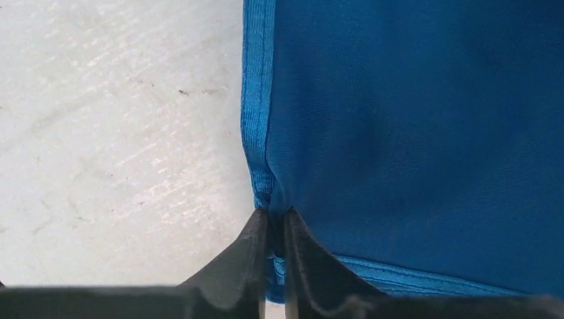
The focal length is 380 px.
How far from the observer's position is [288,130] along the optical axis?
0.447 feet

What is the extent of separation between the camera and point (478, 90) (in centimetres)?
13.5

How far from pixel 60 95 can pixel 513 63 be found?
15.8cm

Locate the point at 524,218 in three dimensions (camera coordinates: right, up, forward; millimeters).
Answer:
(102, -25, 157)

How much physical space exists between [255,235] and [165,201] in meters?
0.052

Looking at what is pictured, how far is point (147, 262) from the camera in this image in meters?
0.158

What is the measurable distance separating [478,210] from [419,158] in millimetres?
37

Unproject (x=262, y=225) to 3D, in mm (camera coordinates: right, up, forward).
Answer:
(-7, -22, 124)

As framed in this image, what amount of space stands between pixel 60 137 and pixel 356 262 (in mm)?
127

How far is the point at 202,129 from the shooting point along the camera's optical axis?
137mm

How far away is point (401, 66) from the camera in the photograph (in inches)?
5.15

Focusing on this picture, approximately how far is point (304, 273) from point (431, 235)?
0.094 meters

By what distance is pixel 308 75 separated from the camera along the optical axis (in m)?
0.130

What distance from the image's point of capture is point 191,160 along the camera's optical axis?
0.142m

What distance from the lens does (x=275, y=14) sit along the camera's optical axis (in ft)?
0.400

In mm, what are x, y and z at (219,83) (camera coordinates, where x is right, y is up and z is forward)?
(-22, 26, 131)

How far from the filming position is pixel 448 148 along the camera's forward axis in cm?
14.3
